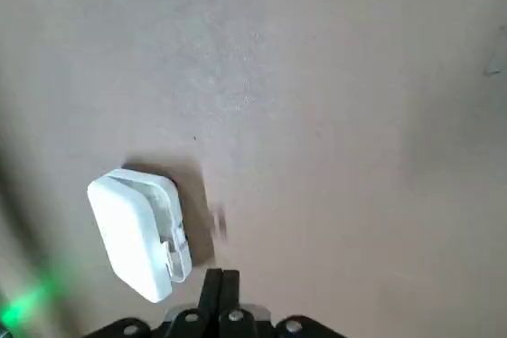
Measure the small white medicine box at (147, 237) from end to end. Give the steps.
Real span ≈ 11.8 cm
Endpoints: (124, 169), (167, 296)
Span in pixels = √((167 − 124)² + (296 − 169)²) = 134 px
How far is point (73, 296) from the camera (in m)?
0.503
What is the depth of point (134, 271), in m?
0.304
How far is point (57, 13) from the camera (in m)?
0.270
